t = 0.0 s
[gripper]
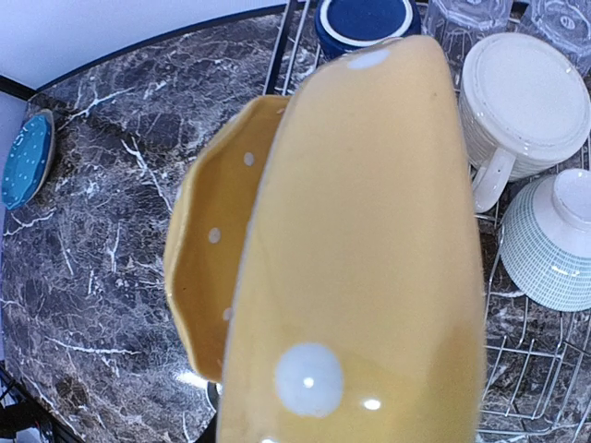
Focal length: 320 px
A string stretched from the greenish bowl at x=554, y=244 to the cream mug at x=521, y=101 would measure 9.4 centimetres.
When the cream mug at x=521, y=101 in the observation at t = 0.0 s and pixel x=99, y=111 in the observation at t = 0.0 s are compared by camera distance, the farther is pixel x=99, y=111 in the observation at t = 0.0 s.
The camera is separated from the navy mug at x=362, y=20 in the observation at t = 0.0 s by 19.6 centimetres.
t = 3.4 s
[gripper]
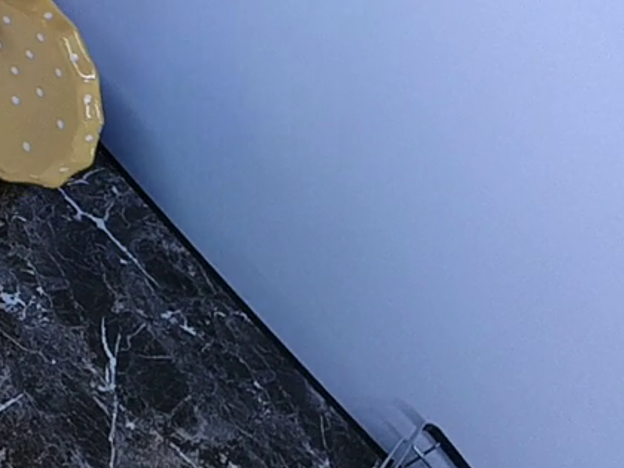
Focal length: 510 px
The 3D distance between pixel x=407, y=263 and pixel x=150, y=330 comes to 27.9 centimetres.
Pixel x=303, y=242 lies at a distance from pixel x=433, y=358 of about 19.9 centimetres.
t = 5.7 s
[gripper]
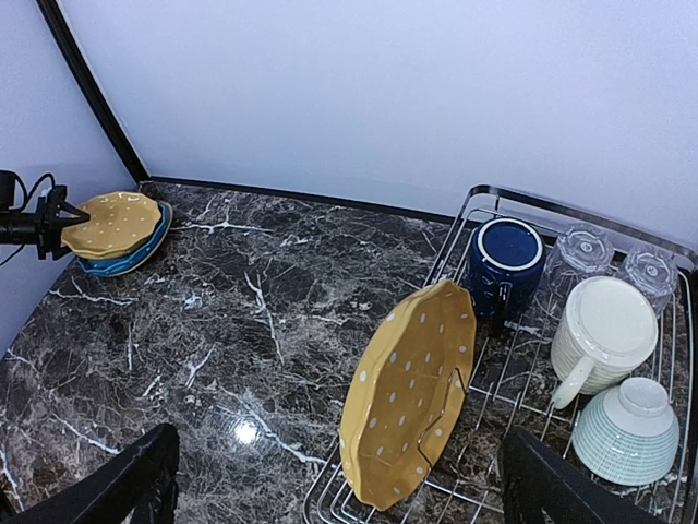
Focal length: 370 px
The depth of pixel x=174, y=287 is 56.4 centimetres.
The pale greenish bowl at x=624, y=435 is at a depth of 22.0 centimetres.
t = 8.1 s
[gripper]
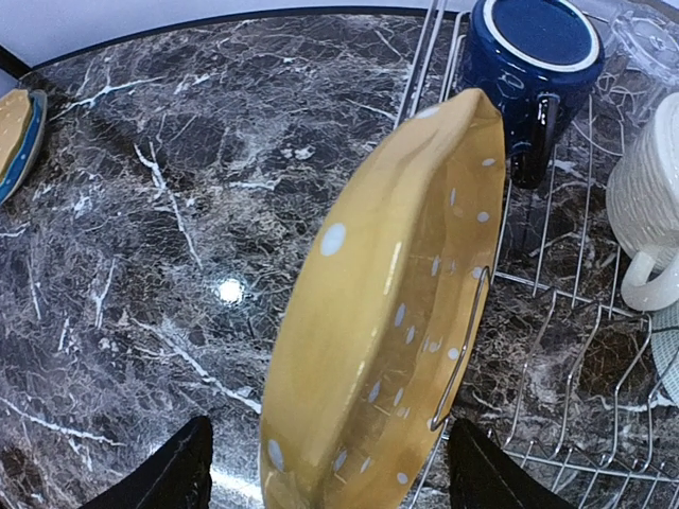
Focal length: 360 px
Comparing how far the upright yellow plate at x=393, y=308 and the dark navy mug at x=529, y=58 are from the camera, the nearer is the upright yellow plate.
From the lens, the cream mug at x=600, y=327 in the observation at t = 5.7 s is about 27.8 centimetres away.
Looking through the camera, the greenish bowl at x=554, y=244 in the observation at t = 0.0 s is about 15.1 centimetres away.
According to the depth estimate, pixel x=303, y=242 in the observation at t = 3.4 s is 58.5 centimetres from the camera.
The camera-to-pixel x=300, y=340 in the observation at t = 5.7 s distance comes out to 46.3 centimetres.
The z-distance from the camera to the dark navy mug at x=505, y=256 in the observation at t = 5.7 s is 34.8 centimetres.
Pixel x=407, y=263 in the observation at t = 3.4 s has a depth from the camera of 54.1 centimetres.
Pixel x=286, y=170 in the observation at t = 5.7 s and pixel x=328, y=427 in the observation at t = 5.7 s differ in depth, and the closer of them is pixel x=328, y=427 in the observation at t = 5.7 s.
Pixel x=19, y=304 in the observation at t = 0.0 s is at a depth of 49.5 centimetres.
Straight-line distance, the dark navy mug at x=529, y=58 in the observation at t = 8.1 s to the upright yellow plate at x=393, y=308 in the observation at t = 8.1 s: 17.0 centimetres.
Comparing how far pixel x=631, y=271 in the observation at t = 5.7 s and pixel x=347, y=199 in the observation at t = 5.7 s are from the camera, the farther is pixel x=347, y=199 in the observation at t = 5.7 s.
